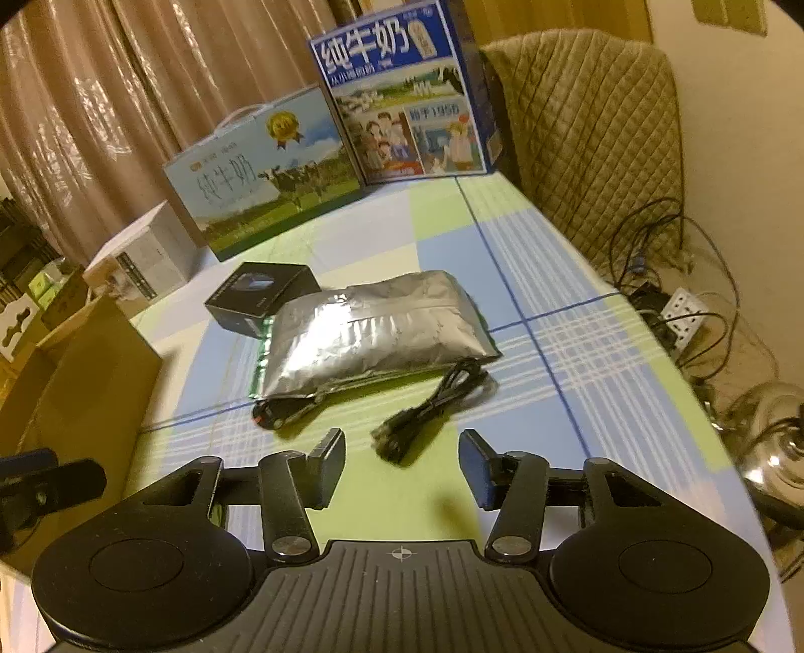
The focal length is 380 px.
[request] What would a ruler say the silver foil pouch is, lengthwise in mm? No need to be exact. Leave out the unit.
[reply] 177
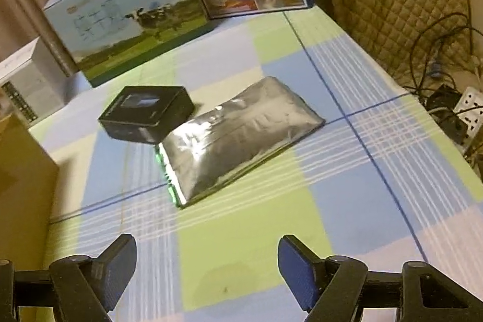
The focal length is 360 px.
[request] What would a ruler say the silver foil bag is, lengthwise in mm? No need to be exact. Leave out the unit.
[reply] 184
